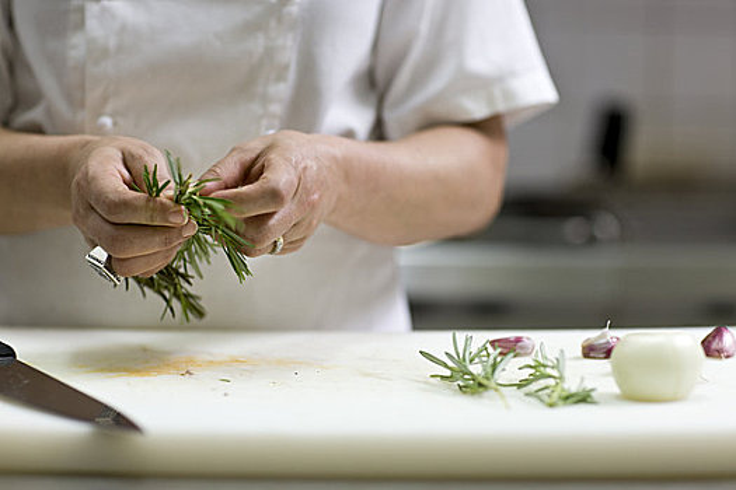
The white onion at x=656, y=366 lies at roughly 103.2cm from the camera.
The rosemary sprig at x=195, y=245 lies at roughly 127.7cm from the camera.
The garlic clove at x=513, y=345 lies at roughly 119.0cm from the camera.
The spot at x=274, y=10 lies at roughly 134.6cm from the camera.
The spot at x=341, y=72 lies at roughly 137.1cm from the camera.
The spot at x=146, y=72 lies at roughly 134.5cm from the camera.
